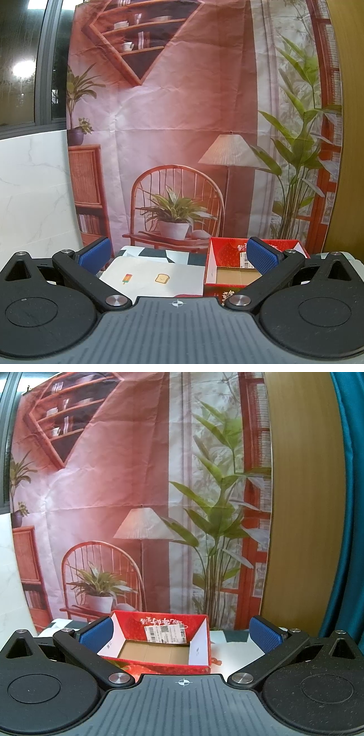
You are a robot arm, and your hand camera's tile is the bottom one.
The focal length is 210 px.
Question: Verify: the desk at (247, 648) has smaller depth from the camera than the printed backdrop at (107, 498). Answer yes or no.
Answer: yes

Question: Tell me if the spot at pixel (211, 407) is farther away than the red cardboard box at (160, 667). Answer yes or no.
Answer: yes

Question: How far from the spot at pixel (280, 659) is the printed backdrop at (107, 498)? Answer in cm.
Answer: 88 cm

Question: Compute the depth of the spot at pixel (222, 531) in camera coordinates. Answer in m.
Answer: 0.83 m

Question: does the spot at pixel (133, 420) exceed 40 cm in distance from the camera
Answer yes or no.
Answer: yes

